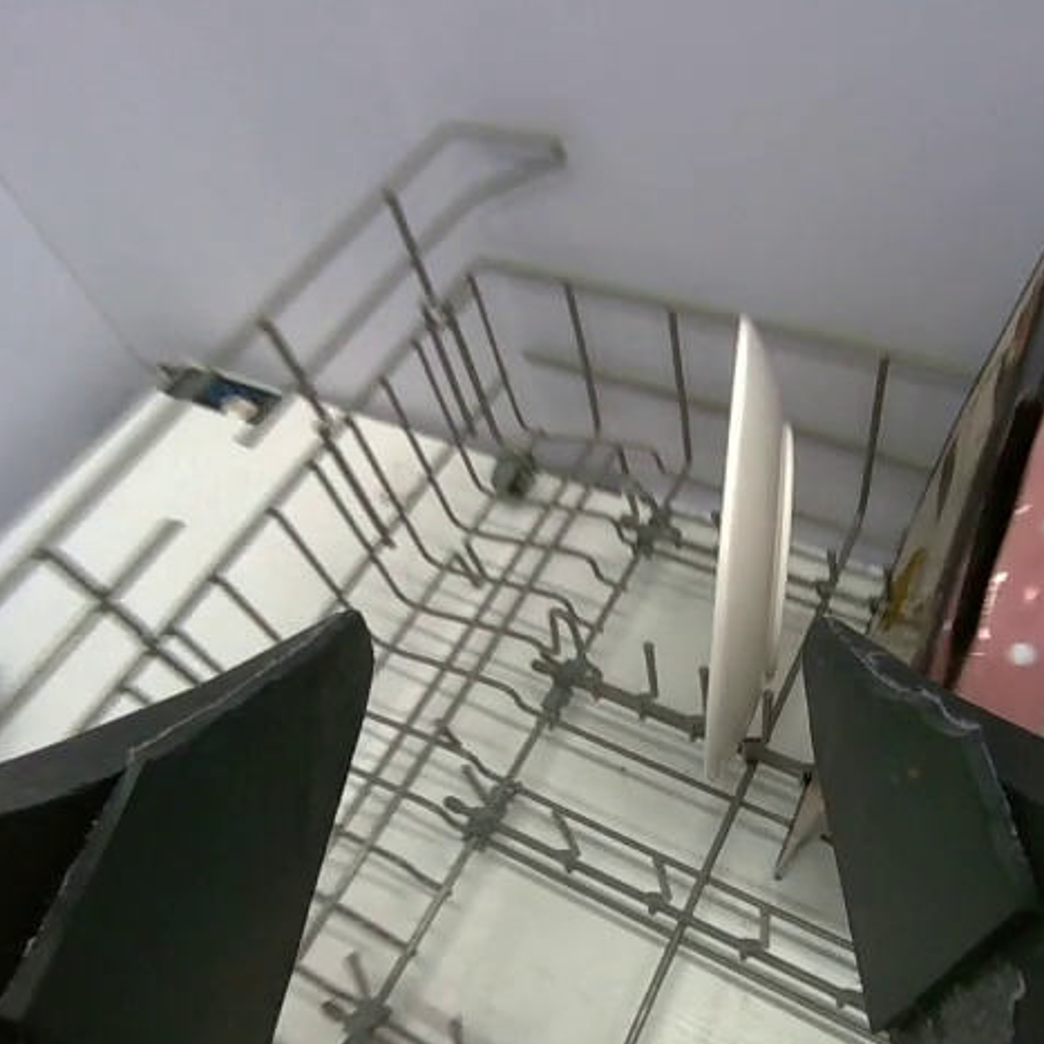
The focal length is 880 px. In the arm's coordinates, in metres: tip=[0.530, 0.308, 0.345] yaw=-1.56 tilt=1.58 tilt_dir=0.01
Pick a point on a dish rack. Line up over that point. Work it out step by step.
Dish rack: at (495, 483)
Spot straight below the gripper: (705, 1020)
Offset right in the image ≈ -0.119 m
Offset up in the image ≈ 0.308 m
Image right, in the arm's axes = (cos(yaw), sin(yaw)) = (cos(-1.56), sin(-1.56)) = (0.011, -1.000)
Image up, in the arm's axes = (-sin(yaw), cos(yaw)) = (1.000, 0.011)
Move = offset right × image right + offset up × image up = -0.119 × (0.011, -1.000) + 0.308 × (1.000, 0.011) = (0.307, 0.122) m
Goal = tip + move = (0.530, 0.308) + (0.307, 0.122) = (0.837, 0.430) m
Distance to move = √(0.307² + 0.122²) = 0.330 m
Already lined up (within 0.02 m)? 0.330 ≥ 0.02, so no
